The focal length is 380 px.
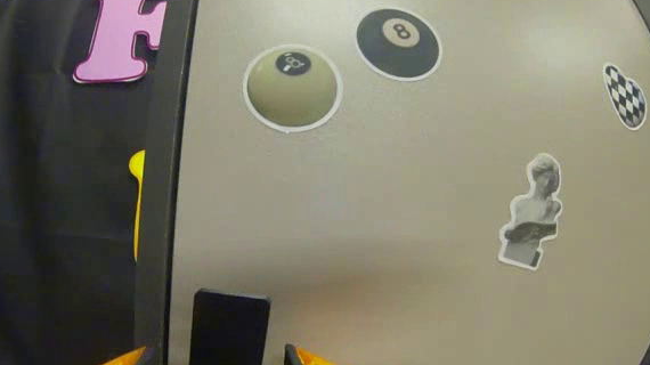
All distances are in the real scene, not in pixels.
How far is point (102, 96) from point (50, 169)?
19.1 centimetres

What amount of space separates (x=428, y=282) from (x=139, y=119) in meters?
0.60

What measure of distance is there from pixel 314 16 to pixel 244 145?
3.36 inches

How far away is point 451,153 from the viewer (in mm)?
169

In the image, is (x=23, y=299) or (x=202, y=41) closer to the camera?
(x=202, y=41)

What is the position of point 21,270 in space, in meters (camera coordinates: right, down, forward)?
(-0.634, 0.216, 0.554)

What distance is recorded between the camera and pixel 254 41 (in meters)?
0.17

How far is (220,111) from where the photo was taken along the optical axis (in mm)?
163

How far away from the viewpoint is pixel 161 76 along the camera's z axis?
161 millimetres

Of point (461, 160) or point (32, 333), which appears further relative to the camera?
point (32, 333)

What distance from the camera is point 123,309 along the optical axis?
1.905 feet

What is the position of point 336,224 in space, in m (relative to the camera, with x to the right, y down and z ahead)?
(0.006, 0.021, 0.163)

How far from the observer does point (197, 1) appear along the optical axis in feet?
0.56

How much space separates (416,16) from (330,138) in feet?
0.31

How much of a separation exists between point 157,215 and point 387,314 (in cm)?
12.0

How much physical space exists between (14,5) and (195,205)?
101.9cm

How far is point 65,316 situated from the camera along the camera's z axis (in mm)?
542

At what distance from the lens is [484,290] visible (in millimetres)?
166

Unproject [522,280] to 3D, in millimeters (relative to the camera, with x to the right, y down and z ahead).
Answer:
(109, 54, 168)

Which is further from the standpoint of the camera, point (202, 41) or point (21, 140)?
point (21, 140)

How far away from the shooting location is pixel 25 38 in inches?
23.60
